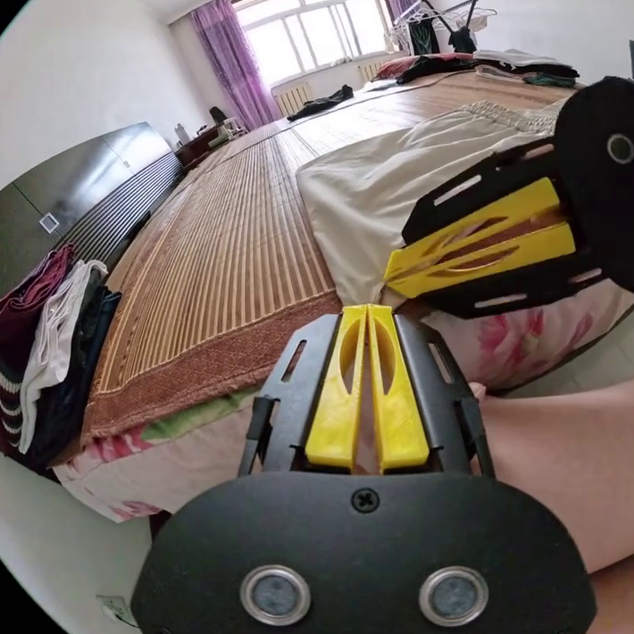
depth to the point at (359, 145):
553 mm
the point at (510, 349) distance from lens:
255 mm
deeper object, the point at (245, 223) vs the point at (200, 294):
The point at (245, 223)
distance the point at (216, 465) to the point at (359, 145):
743 mm
real distance the point at (176, 361) to the point at (245, 223):
384 mm
the point at (187, 362) distance from viewpoint:
366 mm
estimated depth of the point at (176, 361):
382 mm
the point at (216, 465) z distance from camera:
322 mm
